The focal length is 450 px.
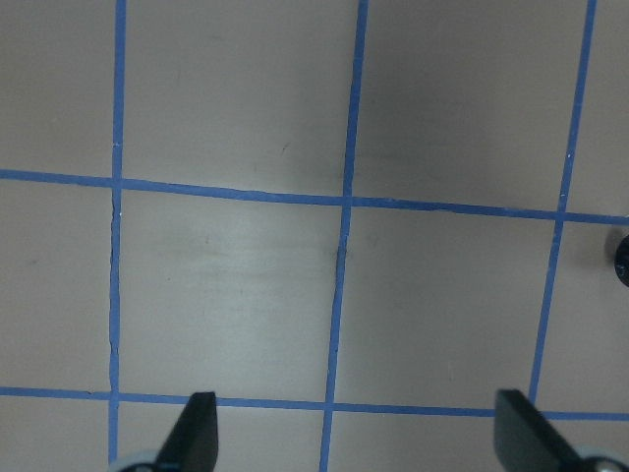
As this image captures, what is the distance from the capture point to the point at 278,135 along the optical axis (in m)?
0.48

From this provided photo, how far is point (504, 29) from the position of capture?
0.47 metres

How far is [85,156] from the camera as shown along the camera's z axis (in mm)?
467

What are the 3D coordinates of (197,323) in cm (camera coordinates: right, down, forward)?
(-13.4, 9.7, 50.1)

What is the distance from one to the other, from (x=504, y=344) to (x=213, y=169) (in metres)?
0.38

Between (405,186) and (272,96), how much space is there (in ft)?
0.56

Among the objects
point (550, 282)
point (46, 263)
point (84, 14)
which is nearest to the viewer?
point (84, 14)

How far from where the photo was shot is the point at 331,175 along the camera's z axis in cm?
48.6

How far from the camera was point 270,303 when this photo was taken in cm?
50.3

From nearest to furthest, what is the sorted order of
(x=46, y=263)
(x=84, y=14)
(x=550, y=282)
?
(x=84, y=14)
(x=46, y=263)
(x=550, y=282)

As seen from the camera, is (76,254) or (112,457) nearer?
(76,254)

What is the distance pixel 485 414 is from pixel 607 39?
1.445 feet

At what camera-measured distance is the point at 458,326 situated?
0.52 m

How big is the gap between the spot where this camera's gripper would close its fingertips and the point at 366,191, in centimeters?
34.9

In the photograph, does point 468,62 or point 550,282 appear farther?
point 550,282

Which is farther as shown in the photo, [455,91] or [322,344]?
[322,344]

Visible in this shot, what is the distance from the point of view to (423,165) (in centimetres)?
49.1

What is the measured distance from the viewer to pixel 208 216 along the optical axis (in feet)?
1.59

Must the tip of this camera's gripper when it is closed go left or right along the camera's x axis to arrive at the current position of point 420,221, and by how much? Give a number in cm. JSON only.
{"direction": "right", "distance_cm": 10.0}

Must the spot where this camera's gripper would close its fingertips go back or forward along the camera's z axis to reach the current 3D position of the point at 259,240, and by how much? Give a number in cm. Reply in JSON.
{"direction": "forward", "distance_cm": 33.1}

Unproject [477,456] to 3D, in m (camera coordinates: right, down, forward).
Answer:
(0.191, 0.268, 0.548)

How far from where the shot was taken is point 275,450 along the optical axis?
1.740 ft

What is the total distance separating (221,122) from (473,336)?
0.37 m

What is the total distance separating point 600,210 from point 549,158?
3.41 inches

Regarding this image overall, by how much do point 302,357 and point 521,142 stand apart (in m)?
0.34

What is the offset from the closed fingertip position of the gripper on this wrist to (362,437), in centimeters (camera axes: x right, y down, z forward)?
(3.9, 17.9, 37.4)

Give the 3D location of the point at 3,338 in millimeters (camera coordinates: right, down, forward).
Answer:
(-342, 112, 491)
